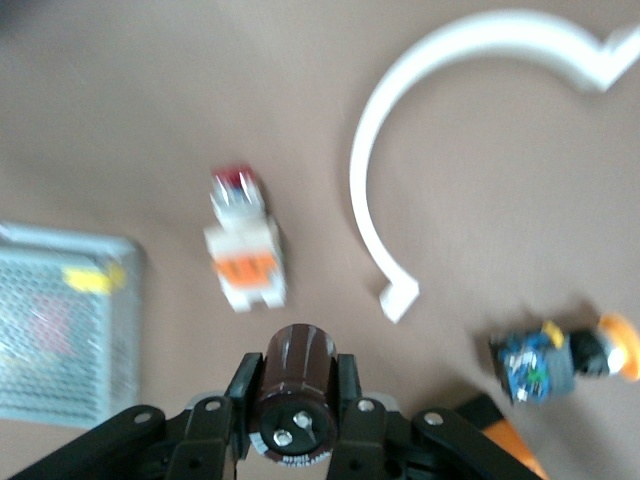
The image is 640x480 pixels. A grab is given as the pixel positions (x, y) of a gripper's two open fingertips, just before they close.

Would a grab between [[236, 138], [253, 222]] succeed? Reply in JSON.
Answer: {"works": false, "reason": "finger_hits_object"}

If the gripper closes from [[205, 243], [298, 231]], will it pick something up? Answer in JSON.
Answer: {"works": true}

